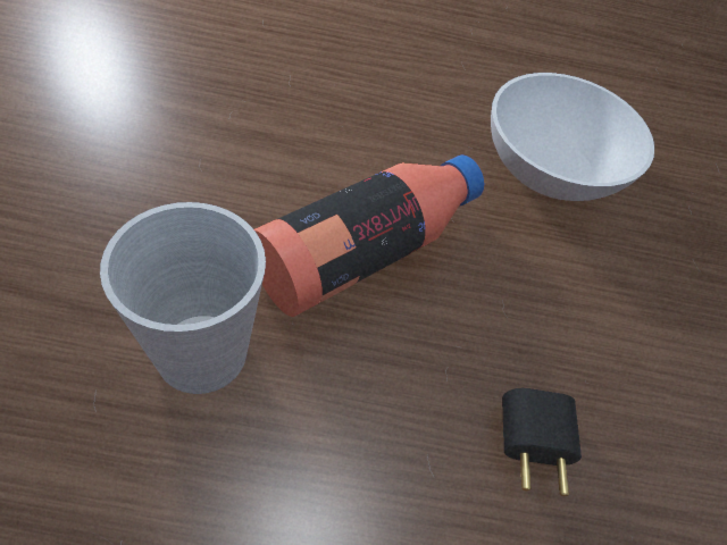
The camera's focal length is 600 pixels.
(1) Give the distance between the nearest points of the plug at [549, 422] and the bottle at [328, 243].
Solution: Approximately 9.6 cm
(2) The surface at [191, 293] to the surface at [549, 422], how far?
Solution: Approximately 19.6 cm
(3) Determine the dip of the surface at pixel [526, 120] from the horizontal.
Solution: Approximately 46°
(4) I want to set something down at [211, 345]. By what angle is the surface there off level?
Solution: Approximately 83°
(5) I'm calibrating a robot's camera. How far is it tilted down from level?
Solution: Approximately 54°
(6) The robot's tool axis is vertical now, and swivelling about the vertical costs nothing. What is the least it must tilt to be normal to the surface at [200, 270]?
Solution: Approximately 83°
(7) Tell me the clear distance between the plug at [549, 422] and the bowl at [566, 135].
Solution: Approximately 13.9 cm
